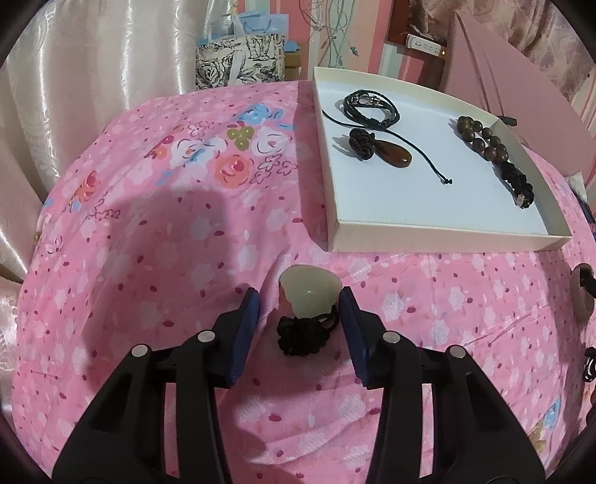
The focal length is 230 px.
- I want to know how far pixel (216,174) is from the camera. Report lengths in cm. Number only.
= 15.3
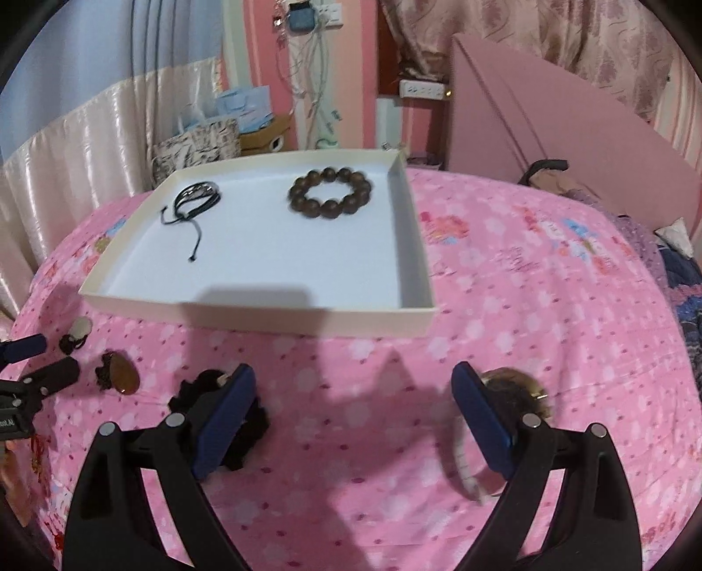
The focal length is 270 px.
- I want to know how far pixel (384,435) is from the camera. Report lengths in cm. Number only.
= 13.7
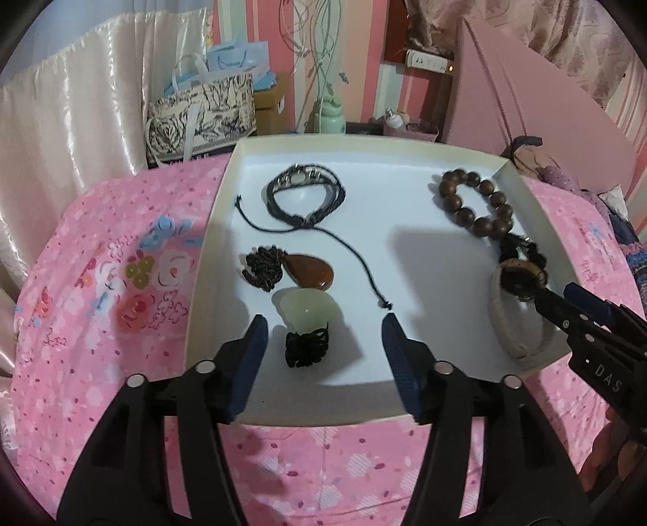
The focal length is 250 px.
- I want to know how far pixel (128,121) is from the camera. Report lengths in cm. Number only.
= 25.2
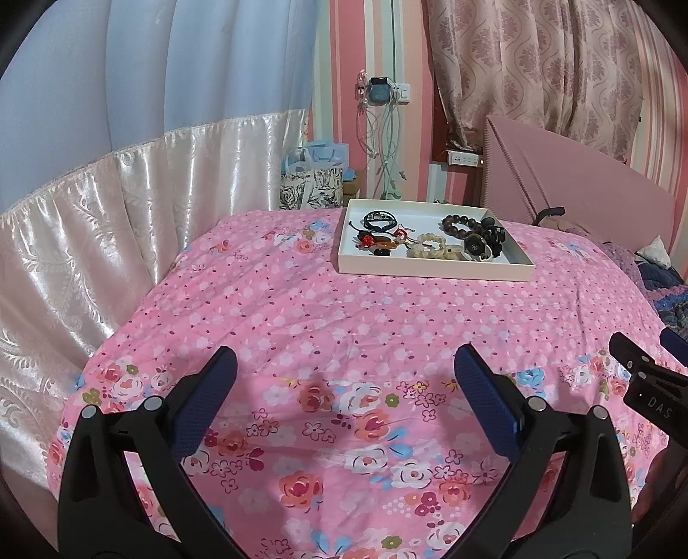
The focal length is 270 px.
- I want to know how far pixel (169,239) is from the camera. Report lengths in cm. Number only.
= 41.4
